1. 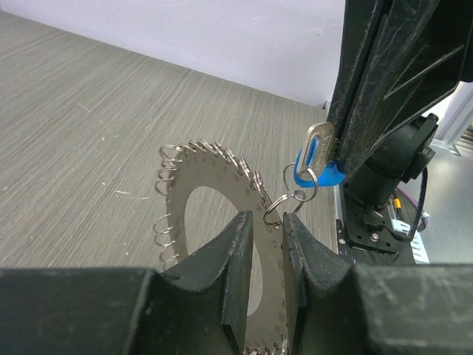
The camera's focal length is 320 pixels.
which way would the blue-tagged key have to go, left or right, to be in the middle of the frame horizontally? left
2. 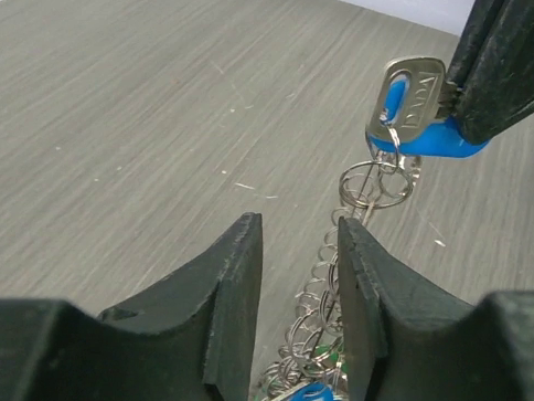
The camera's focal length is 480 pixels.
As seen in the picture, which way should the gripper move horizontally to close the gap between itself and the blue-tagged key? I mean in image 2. right
